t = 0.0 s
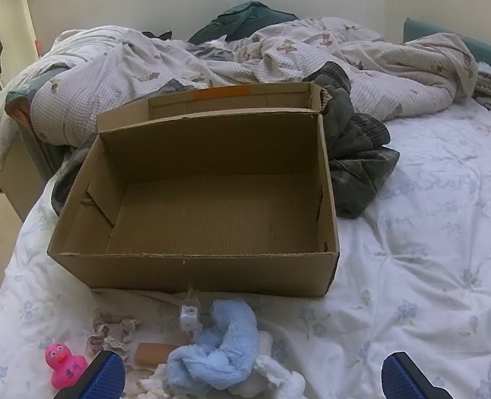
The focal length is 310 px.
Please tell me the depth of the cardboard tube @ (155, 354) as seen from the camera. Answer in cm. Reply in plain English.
The distance between the lens and the cardboard tube @ (155, 354) is 25.4 cm.
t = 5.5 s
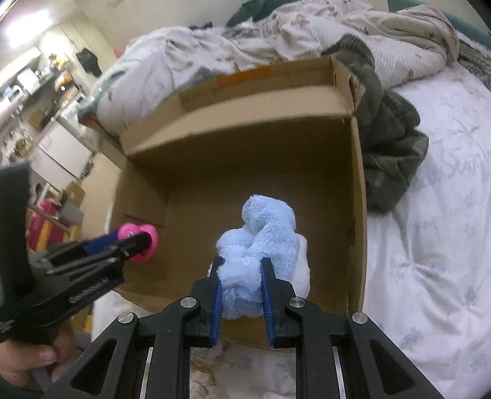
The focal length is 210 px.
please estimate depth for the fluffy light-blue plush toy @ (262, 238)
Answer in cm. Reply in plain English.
The depth of the fluffy light-blue plush toy @ (262, 238) is 12.9 cm.
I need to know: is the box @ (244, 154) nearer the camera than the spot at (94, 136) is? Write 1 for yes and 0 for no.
1
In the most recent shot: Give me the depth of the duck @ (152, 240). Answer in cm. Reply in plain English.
The camera sees the duck @ (152, 240) at a depth of 19.6 cm.
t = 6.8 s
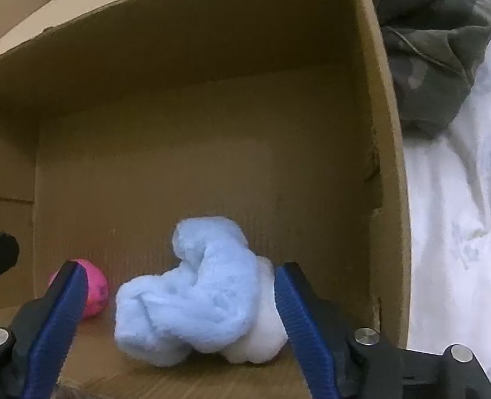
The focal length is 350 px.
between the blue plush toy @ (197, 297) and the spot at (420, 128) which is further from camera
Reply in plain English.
Between the blue plush toy @ (197, 297) and the spot at (420, 128), the greater distance from the camera belongs to the spot at (420, 128).
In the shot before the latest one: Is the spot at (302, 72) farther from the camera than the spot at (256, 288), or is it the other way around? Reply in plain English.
Of the spot at (302, 72) and the spot at (256, 288), the one sitting further away is the spot at (302, 72).
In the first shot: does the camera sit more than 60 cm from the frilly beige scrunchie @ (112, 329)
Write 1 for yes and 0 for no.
0
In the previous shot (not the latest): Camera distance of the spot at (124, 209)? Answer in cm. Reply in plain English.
Relative to the camera, the spot at (124, 209) sits at a depth of 24.6 cm.
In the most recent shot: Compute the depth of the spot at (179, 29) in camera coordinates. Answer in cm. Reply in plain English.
The spot at (179, 29) lies at roughly 16.5 cm from the camera.
